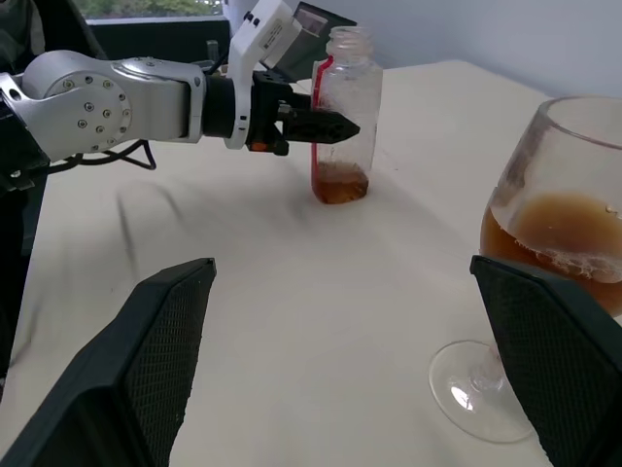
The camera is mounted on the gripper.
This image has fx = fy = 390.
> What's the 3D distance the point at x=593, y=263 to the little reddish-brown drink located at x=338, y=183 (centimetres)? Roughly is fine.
Roughly 26 cm in a straight line.
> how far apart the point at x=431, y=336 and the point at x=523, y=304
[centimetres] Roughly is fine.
They're about 20 cm apart.
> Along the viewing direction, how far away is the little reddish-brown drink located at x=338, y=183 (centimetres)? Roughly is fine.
Somewhere near 38 cm.
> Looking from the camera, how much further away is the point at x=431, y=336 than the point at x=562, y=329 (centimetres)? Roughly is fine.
Depth difference is 20 cm.
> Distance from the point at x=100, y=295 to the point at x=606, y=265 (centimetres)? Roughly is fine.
31 cm
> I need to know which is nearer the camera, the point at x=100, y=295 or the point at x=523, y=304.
The point at x=523, y=304.
